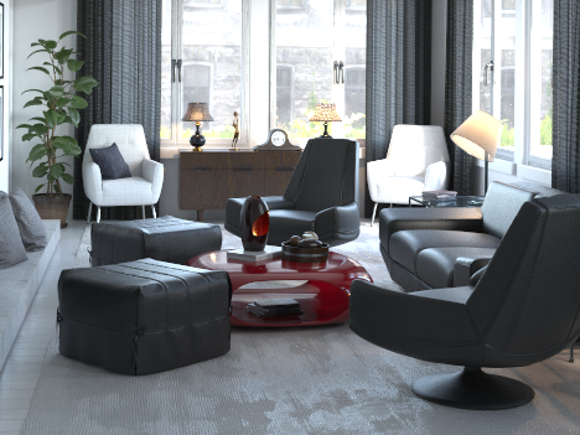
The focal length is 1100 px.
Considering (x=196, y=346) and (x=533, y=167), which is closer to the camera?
(x=196, y=346)

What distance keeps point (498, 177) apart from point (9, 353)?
4.67m

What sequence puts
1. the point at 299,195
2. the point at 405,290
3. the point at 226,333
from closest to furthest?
the point at 226,333, the point at 405,290, the point at 299,195

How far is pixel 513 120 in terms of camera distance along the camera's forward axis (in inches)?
328

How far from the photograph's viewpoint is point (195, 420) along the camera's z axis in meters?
4.06

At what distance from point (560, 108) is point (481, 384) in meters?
3.06

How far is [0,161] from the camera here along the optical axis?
7.66 metres

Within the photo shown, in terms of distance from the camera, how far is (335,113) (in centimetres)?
918

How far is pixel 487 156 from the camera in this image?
23.7 ft

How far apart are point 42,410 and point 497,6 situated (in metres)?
5.64

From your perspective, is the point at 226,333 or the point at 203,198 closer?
the point at 226,333

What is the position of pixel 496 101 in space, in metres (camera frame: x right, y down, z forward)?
(1.63, -0.92, 8.68)

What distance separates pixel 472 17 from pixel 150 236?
12.7ft

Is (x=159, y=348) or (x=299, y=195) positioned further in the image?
(x=299, y=195)

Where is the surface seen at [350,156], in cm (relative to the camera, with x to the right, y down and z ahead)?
(40, -40, 731)

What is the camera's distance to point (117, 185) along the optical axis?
8.62 m

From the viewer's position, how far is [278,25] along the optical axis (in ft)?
31.0

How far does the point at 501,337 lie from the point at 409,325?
0.34 m

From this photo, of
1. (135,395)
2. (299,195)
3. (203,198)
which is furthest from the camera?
(203,198)

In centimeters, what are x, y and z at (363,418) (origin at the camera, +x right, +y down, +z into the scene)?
(26, 72, 409)

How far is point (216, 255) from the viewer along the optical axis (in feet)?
19.0

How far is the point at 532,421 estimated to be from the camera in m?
4.09

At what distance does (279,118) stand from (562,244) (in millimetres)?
5791
